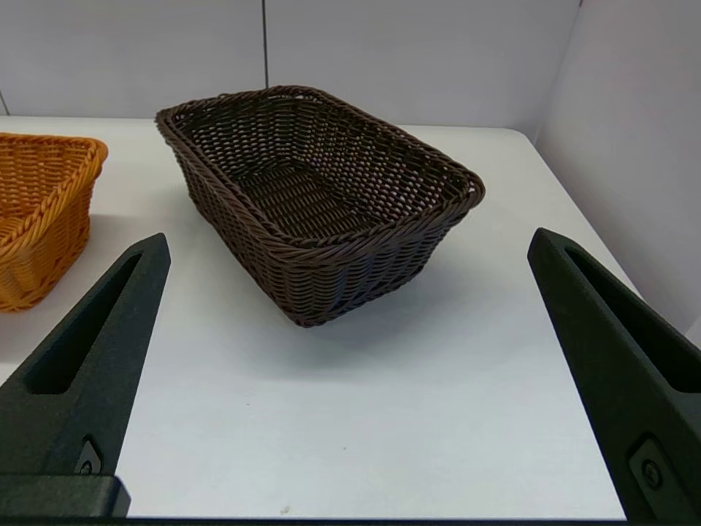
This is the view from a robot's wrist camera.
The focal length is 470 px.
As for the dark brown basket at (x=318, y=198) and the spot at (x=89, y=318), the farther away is the dark brown basket at (x=318, y=198).
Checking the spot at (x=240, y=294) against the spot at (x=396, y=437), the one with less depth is the spot at (x=396, y=437).
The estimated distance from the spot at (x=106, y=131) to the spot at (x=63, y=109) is 9.4 centimetres.
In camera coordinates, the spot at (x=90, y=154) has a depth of 40.9 centimetres.
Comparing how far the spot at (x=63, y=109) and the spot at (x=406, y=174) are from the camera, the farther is the spot at (x=63, y=109).
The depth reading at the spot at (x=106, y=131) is 63.8 centimetres.
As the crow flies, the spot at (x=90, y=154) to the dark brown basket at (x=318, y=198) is 22.6 centimetres.
